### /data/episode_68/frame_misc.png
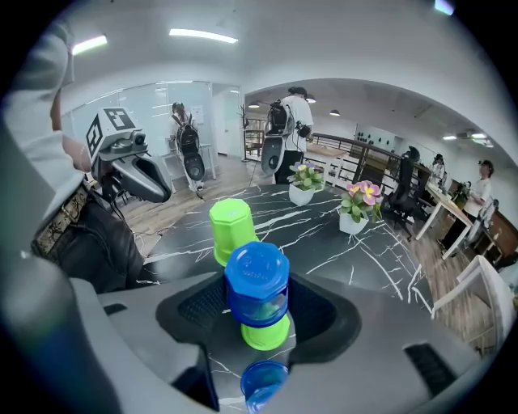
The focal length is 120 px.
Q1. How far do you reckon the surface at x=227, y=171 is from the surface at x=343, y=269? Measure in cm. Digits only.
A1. 311.8

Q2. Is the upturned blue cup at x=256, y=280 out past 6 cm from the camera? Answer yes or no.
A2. Yes

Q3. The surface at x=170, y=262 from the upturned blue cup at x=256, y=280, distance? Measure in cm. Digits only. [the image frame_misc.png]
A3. 26.5

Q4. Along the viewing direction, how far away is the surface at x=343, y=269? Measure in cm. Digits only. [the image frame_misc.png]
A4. 22.6

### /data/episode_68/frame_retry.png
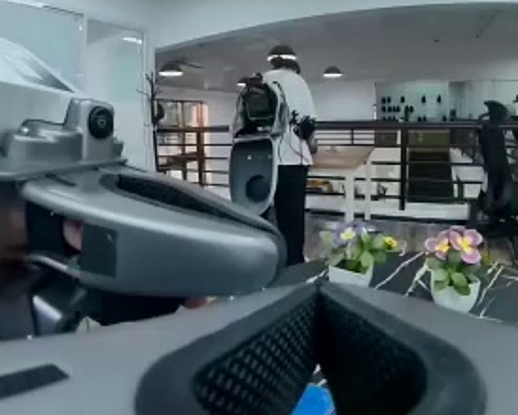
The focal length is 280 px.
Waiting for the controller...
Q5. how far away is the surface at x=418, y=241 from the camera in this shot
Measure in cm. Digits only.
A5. 212.3

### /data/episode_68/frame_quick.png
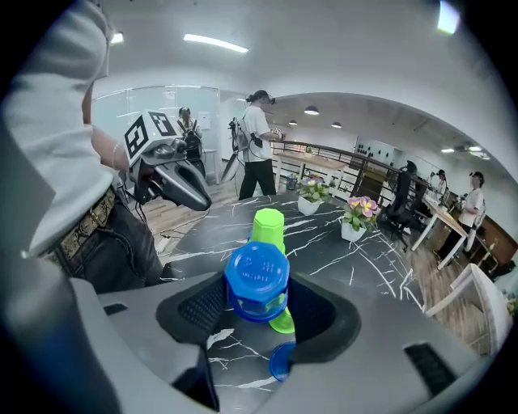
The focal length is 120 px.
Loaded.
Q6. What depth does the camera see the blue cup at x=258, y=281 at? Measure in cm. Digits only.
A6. 9.0

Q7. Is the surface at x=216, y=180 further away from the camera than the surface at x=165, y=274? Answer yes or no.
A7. Yes

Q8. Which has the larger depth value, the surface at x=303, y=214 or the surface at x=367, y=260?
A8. surface at x=303, y=214

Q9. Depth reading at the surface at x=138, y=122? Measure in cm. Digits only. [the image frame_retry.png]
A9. 359.8

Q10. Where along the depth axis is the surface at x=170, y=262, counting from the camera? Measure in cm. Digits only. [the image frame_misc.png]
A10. 24.1

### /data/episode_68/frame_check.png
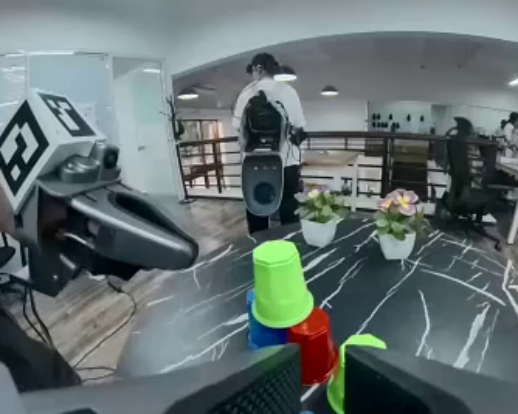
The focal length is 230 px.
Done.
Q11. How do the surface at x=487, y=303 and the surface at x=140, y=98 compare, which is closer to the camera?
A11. surface at x=487, y=303

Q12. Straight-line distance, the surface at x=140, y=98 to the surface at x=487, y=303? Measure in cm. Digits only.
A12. 449.4

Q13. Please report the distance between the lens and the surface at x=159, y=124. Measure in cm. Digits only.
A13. 366.8

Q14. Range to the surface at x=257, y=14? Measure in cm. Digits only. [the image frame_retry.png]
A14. 259.6

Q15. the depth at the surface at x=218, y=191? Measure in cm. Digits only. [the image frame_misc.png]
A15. 212.5

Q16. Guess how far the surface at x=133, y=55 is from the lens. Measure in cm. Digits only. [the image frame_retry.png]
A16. 338.2

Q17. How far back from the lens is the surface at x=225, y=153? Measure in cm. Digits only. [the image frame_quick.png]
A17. 385.8

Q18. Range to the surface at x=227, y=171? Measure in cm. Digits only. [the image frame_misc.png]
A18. 295.2

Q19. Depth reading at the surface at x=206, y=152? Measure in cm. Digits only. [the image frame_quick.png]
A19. 213.9

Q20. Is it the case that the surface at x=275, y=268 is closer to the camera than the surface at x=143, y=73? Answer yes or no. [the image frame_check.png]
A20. Yes

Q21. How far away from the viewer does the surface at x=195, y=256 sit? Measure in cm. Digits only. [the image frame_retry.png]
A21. 10.5

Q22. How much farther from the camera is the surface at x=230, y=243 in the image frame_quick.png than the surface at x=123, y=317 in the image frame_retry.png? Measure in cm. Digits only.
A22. 20.1

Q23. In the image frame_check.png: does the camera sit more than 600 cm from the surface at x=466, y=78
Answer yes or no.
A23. No

